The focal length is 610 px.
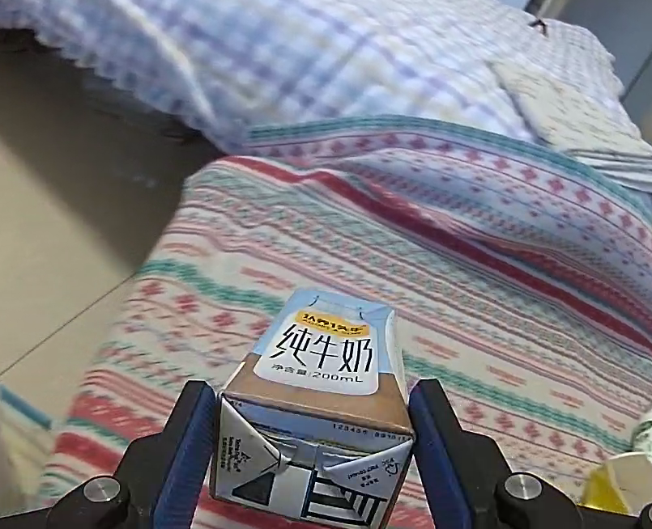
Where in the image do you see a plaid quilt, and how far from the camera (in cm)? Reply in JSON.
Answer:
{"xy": [208, 4], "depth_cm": 58.6}

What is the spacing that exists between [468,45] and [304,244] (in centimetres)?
49.4

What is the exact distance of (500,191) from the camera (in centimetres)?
45.9

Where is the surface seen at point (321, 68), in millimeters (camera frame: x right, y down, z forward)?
(-5, -225, 560)

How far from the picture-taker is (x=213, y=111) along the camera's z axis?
1.979 feet

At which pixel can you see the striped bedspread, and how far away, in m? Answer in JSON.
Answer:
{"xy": [453, 247], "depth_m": 0.500}

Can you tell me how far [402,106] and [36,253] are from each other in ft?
1.916

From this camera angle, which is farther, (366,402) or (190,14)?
(190,14)

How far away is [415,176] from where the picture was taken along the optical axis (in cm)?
48.7

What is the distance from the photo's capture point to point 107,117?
1.004 metres

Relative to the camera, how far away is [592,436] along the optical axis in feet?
1.317

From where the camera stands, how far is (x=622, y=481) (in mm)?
322

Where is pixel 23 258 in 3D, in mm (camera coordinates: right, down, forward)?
(-467, -10, 698)

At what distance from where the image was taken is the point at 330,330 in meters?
0.141

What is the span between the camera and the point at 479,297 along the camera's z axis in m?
0.471

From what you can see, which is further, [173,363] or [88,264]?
[88,264]

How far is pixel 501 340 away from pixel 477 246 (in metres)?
0.100

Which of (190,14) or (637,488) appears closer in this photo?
(637,488)

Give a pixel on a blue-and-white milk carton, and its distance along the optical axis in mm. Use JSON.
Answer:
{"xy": [316, 408], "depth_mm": 97}

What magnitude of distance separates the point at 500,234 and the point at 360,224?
0.135 meters
